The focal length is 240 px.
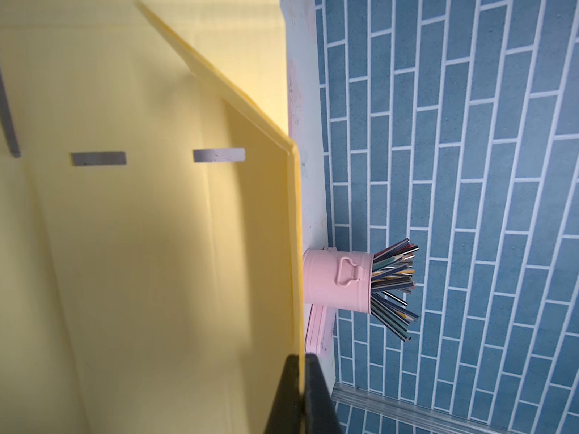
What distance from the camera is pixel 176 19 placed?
93 millimetres

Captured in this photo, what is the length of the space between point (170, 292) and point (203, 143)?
6.0cm

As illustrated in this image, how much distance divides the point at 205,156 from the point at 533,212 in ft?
1.870

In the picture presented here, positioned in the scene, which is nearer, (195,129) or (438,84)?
(195,129)

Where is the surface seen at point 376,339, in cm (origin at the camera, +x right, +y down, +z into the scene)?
(23.3, 30.5, 63.0)

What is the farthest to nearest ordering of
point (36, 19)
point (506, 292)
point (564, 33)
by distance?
point (506, 292) → point (564, 33) → point (36, 19)

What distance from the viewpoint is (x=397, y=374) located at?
2.085 ft

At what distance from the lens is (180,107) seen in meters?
0.098

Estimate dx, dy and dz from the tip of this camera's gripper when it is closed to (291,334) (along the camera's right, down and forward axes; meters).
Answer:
(-0.002, -0.008, 0.009)

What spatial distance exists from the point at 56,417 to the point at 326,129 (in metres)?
0.533

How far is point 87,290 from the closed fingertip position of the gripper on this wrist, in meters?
0.089

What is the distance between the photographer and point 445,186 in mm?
470

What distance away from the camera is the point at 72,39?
3.63 inches

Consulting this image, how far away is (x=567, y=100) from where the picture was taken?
0.370 m

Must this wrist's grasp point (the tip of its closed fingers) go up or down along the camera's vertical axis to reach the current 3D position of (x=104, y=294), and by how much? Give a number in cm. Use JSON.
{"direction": "up", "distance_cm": 2.5}

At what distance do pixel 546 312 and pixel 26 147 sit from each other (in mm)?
730

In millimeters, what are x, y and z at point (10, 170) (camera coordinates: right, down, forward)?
(-100, -16, 93)

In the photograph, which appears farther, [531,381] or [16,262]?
[531,381]

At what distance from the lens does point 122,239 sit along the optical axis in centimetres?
10.1

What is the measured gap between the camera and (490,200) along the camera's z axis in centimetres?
44.5

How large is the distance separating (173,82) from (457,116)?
0.497 meters

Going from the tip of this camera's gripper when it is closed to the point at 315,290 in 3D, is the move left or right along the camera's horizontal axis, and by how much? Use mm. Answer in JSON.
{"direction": "right", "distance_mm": 41}

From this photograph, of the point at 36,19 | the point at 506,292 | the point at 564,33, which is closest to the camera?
the point at 36,19

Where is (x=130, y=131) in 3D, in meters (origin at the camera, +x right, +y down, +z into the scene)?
(-0.061, -0.030, 0.098)

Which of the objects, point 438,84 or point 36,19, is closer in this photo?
point 36,19

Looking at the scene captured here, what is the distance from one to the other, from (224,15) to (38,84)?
7.0cm

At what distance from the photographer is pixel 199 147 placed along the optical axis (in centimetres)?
10.2
